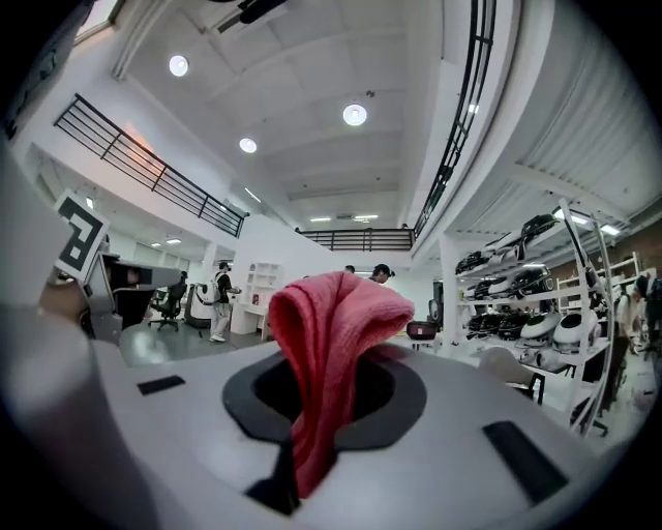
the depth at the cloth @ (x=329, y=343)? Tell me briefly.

Relative to the camera, the cloth @ (x=329, y=343) sits at a depth of 0.08 meters.

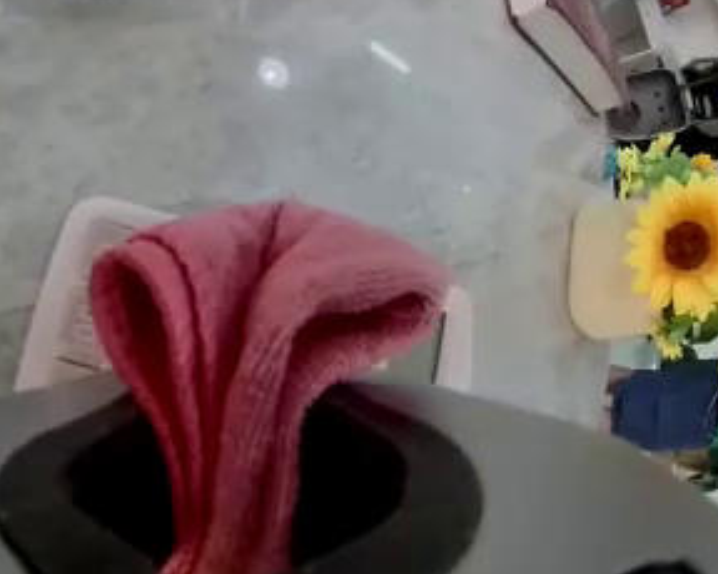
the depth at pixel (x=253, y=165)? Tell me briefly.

Relative to the camera, pixel (x=253, y=165) sits at a depth of 0.14 meters.

